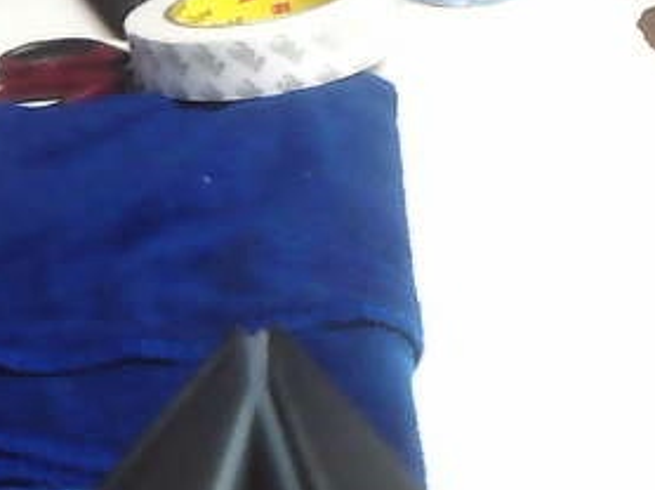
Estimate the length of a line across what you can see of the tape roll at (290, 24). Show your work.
Actual span: about 10.9 cm
Opposite edges: (133, 55), (395, 6)
Span in pixels = sqrt((395 - 133)^2 + (55 - 6)^2) = 267 px
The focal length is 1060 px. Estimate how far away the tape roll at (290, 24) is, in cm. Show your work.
Distance from the camera = focal length * actual span / span in pixels = 1060 * 10.9 / 267 = 43.3 cm
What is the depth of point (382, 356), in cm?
30.1
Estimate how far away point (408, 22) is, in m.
0.487
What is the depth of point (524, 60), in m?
0.441
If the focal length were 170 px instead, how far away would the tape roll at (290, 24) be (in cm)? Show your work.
Distance from the camera = focal length * actual span / span in pixels = 170 * 10.9 / 267 = 6.9 cm
